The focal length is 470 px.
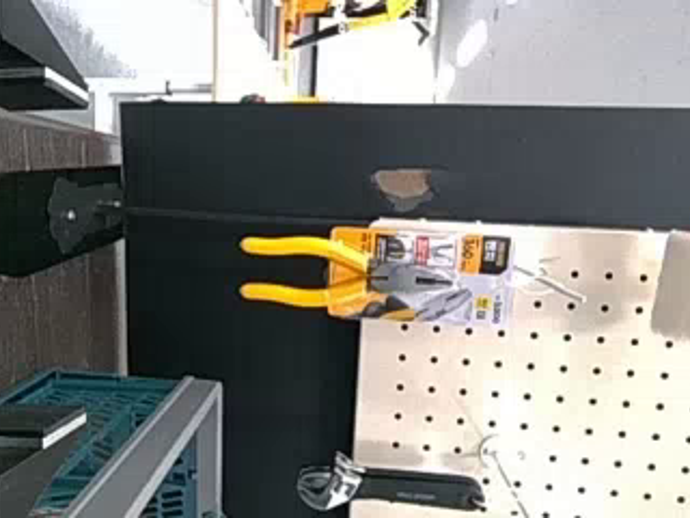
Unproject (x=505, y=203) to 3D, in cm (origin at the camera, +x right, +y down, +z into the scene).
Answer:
(15.5, -5.4, 46.9)

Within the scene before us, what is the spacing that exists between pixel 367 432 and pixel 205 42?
7.600ft

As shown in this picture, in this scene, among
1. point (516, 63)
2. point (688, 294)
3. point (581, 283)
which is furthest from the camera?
point (516, 63)

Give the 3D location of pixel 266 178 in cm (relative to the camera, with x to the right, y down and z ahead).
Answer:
(-8.1, -8.3, 47.3)

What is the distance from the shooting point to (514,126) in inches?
18.18

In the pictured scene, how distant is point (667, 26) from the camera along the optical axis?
2.91 metres

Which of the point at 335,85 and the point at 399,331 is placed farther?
the point at 335,85

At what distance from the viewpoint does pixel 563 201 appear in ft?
1.53

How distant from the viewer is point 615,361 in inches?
17.37

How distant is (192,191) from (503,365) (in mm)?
350

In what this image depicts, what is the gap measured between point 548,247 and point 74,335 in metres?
0.45

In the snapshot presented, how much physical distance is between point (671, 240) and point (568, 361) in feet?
0.45

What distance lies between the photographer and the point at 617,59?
2.94 metres

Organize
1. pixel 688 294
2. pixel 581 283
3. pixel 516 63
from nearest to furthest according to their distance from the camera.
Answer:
1. pixel 688 294
2. pixel 581 283
3. pixel 516 63

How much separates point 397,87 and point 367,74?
0.22 meters

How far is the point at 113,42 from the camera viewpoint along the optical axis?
1.57m

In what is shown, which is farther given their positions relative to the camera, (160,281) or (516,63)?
(516,63)

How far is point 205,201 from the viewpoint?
0.48m

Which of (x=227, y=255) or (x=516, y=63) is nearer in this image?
(x=227, y=255)

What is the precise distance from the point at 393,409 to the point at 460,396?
0.06m

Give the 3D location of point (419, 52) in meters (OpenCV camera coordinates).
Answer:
(0.487, -1.369, 3.135)

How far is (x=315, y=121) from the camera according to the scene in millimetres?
466

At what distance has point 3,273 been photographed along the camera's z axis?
330 mm
